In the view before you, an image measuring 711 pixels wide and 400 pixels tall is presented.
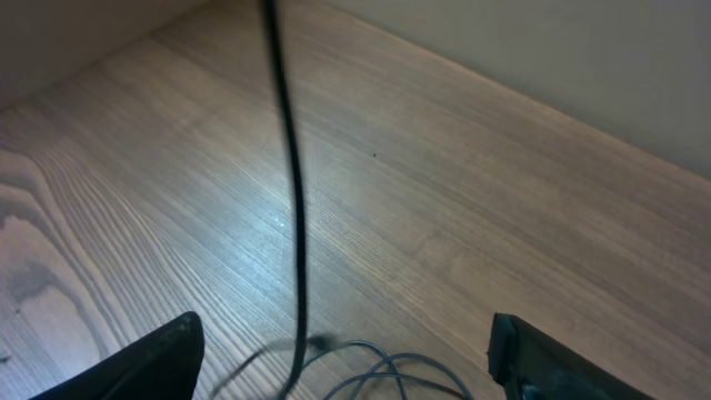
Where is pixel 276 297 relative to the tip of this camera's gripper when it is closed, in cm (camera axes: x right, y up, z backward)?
(-8.1, -7.1, -29.1)

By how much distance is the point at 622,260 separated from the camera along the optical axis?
40.0 cm

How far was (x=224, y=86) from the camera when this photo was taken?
22.61 inches

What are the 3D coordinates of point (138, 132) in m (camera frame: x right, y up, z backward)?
(-0.312, 0.097, -0.523)

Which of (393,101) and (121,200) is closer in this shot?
(121,200)

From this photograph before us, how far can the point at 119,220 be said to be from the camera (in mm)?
443

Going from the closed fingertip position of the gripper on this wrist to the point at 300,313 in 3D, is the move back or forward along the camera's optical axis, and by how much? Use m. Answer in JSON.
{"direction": "forward", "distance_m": 0.281}

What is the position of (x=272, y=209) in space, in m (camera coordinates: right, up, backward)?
(-0.098, -0.013, -0.446)

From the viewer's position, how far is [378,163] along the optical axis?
48.3 cm

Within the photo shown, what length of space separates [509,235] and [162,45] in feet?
2.132

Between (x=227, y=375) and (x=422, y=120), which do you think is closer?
(x=227, y=375)

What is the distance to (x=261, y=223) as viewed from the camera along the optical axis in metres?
0.435

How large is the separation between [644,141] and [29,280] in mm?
785

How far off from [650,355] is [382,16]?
607 mm

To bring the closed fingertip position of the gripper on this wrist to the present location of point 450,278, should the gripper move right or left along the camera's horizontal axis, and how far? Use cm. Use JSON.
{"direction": "right", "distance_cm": 10.8}

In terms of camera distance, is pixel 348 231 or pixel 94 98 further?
pixel 94 98

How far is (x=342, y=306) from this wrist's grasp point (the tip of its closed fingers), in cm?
29.5

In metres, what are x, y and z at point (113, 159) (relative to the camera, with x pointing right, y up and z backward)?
(-0.330, 0.055, -0.496)

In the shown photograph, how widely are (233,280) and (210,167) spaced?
17.0 centimetres

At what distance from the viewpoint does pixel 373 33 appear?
0.644m

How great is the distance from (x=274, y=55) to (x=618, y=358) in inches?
24.44

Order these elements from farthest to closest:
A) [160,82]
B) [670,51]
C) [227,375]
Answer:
1. [160,82]
2. [670,51]
3. [227,375]

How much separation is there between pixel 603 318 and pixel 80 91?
0.786m

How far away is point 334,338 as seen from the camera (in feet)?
1.187

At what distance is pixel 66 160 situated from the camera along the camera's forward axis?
0.498m

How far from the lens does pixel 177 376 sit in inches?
3.16

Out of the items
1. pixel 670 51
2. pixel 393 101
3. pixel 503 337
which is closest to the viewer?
pixel 503 337
